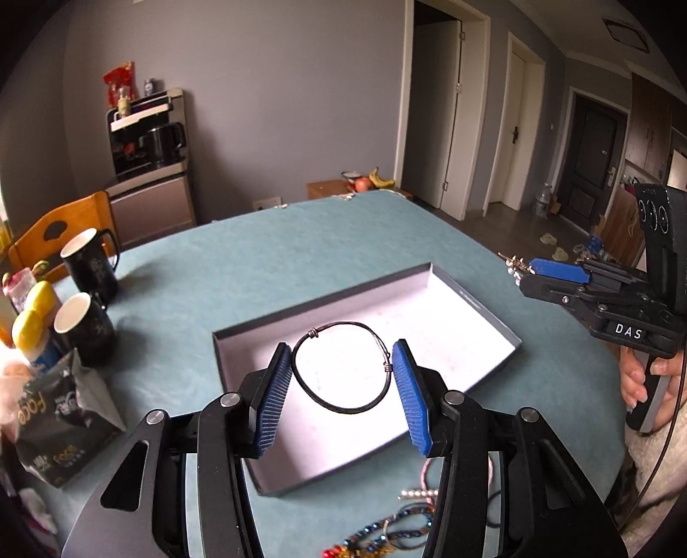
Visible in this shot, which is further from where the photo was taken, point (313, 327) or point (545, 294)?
point (313, 327)

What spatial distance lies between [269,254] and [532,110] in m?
3.442

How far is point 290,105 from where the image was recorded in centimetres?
115.0

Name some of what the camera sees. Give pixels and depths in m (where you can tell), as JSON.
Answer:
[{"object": "dark pouch", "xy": [56, 425]}, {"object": "open dark box", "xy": [472, 301], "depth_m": 0.301}, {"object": "dark wire bangle", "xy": [344, 368]}]

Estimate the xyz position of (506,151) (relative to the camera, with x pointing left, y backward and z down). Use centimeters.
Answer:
(-193.8, -242.4, -157.6)

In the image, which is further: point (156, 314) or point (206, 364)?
point (156, 314)

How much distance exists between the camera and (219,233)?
491 mm

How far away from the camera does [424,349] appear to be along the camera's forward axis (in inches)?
11.28

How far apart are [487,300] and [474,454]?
0.356 meters

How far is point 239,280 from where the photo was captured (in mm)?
379

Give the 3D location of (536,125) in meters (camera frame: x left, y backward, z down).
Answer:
(-2.263, -2.046, -1.862)

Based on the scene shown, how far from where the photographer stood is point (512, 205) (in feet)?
9.308

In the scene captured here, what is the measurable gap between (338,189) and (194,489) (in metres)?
1.422

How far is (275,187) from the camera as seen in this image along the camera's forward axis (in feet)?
4.609

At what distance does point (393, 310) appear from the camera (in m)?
0.336

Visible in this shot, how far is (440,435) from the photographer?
2.61 inches

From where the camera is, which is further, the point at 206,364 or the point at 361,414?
the point at 206,364

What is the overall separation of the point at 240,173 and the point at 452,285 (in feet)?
4.284
